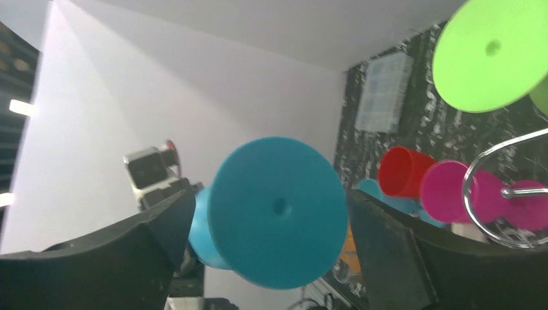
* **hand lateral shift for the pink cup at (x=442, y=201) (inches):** right: 9.6
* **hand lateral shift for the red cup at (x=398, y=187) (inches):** right: 8.7
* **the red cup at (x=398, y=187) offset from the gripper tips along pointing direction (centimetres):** 19.0
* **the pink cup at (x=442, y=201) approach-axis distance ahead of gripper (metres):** 0.123
